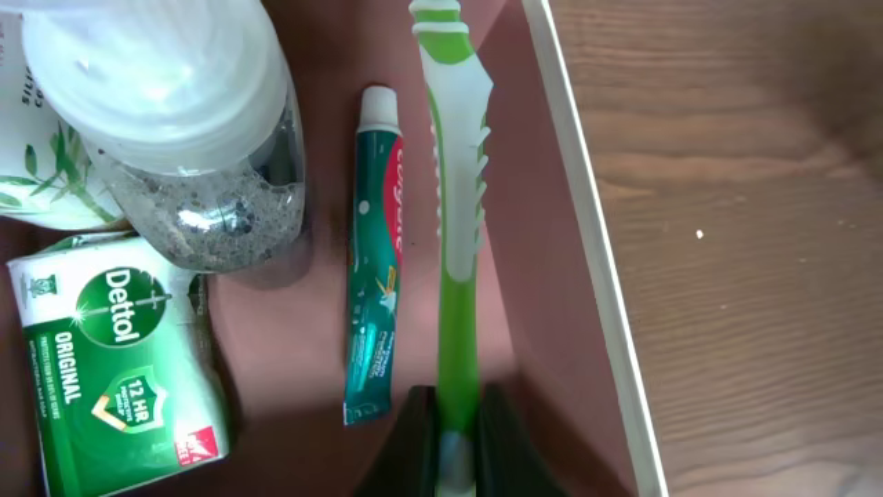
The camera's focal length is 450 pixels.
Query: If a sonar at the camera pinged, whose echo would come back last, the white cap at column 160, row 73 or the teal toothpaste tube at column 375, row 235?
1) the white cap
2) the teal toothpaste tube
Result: 2
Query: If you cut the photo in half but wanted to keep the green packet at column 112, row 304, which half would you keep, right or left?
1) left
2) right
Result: 1
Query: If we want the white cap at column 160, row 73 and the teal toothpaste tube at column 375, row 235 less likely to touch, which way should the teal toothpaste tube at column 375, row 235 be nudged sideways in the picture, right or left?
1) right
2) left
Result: 1
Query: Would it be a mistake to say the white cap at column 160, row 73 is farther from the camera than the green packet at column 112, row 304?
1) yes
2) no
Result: 1
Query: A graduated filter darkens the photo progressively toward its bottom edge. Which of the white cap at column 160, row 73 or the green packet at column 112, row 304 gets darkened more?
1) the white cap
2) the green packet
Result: 2
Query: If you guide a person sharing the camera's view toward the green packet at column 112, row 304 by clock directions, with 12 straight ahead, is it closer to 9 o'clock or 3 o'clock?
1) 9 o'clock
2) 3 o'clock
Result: 1
